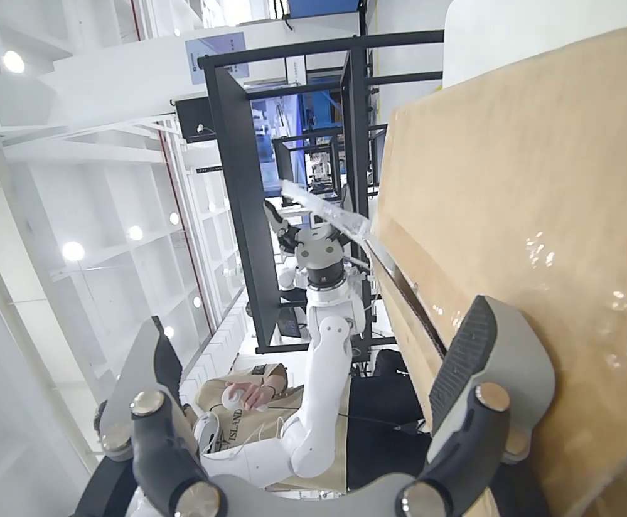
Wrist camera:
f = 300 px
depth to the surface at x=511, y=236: 99 millimeters.
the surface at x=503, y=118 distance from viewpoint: 108 millimeters.
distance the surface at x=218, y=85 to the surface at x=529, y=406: 845 millimeters.
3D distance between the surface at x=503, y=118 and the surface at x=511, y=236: 44 millimeters.
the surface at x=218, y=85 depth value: 738 millimeters.
